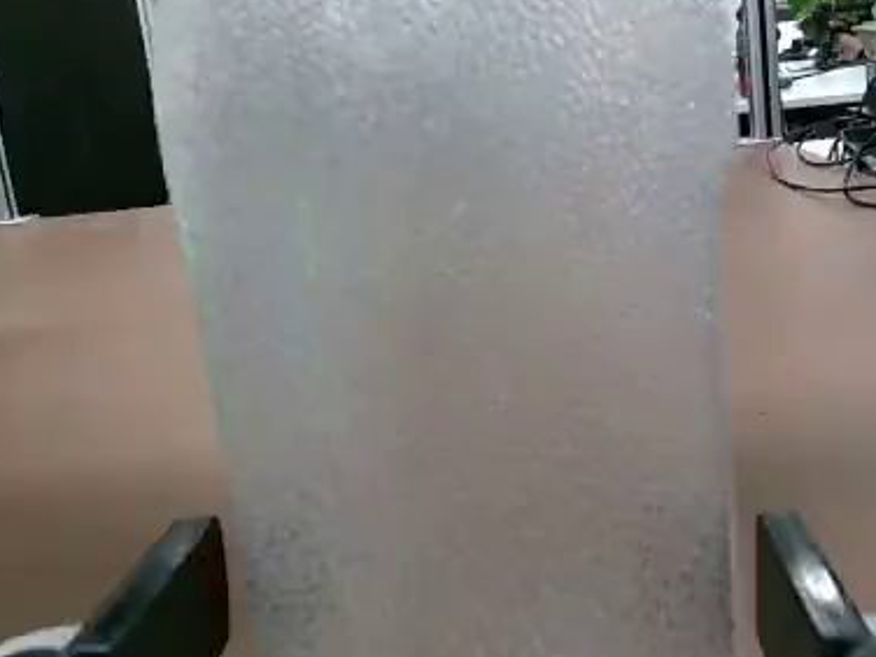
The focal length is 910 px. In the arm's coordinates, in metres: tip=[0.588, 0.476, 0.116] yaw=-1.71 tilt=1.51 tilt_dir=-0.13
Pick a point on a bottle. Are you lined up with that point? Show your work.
Bottle: at (443, 33)
Going straight down, the gripper lands: below the picture
Offset right in the picture ≈ 0.003 m
Offset up in the picture ≈ -0.036 m (measured parallel to the ground, though from here the point appears above the landing spot)
Picture right, in the arm's axes = (cos(yaw), sin(yaw)) = (cos(-1.71), sin(-1.71)) = (-0.139, -0.990)
Picture up, in the arm's axes = (-sin(yaw), cos(yaw)) = (0.990, -0.139)
Move = offset right × picture right + offset up × picture up = 0.003 × (-0.139, -0.990) + (-0.036) × (0.990, -0.139) = (-0.036, 0.002) m
Target = tip + move = (0.588, 0.476) + (-0.036, 0.002) = (0.552, 0.478) m
Distance to move = √((-0.036)² + 0.002²) = 0.036 m
Lined up (within 0.02 m)? 0.036 ≥ 0.02, so no
